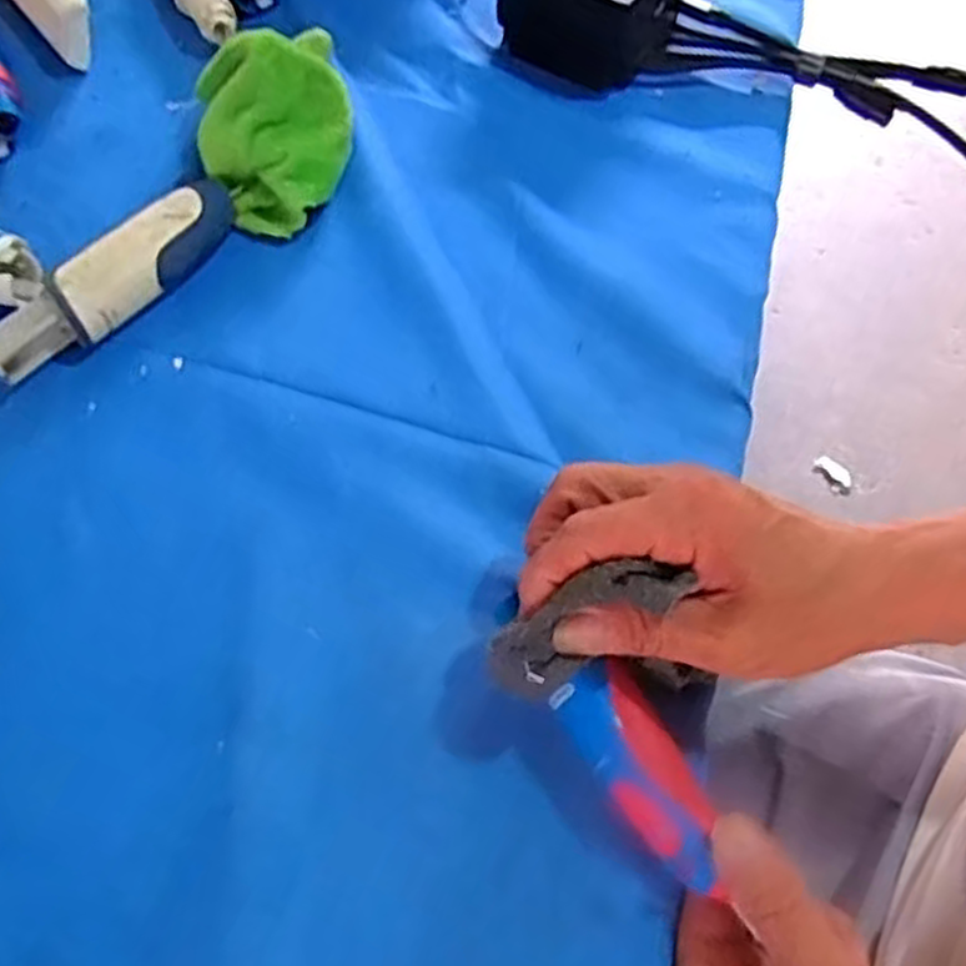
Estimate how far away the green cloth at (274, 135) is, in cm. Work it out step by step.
Edge pixels: (272, 29), (272, 241)
Physical size ≈ 10.0 cm
Apparent size = 241 - 29 = 212 px
Focal length ≈ 920 px
Distance = focal length * physical size / apparent size = 920 * 10.0 / 212 = 43.4 cm
